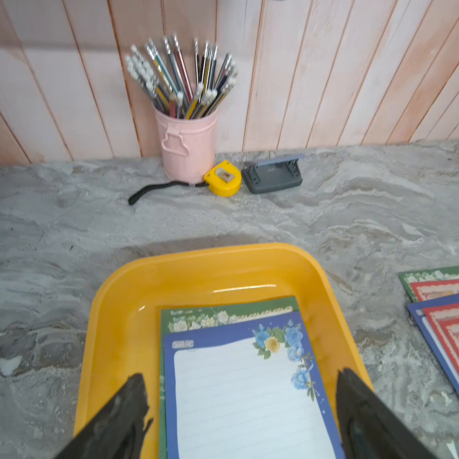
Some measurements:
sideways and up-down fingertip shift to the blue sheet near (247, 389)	right by 0.6cm, then down by 17.5cm
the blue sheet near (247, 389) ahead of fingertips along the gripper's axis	11.4cm
